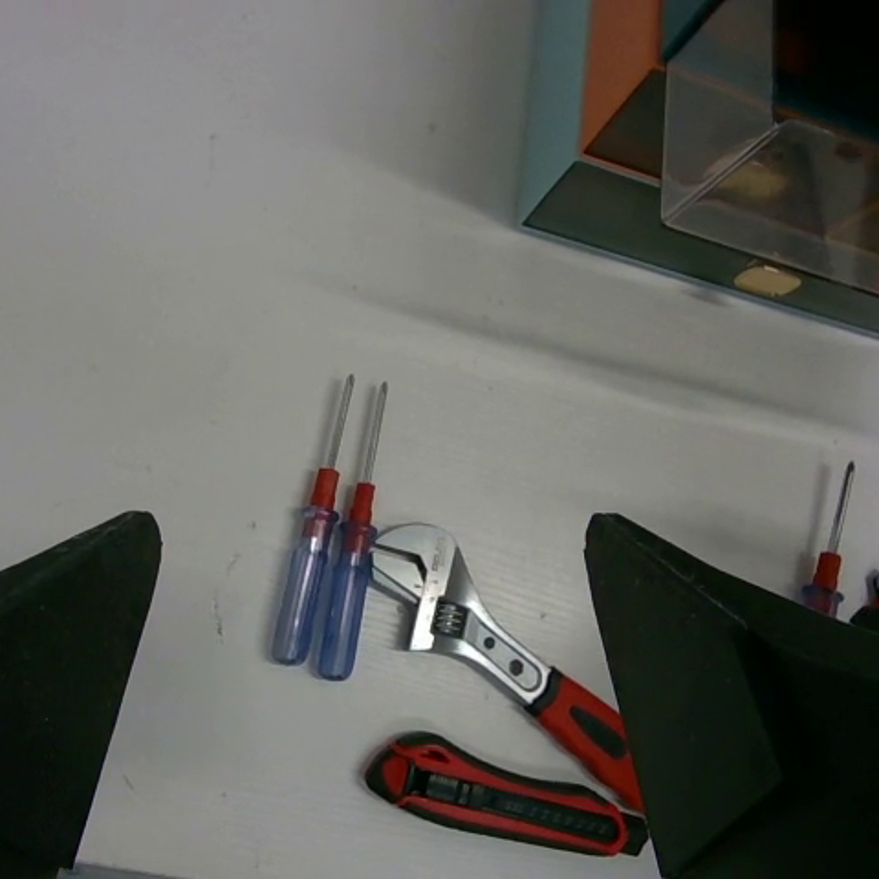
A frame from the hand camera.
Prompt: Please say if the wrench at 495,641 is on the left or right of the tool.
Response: right

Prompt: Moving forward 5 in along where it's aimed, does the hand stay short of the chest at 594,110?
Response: yep

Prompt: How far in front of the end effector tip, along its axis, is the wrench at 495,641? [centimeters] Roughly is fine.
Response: 8

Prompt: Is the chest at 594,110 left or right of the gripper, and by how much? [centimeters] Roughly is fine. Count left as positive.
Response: -11

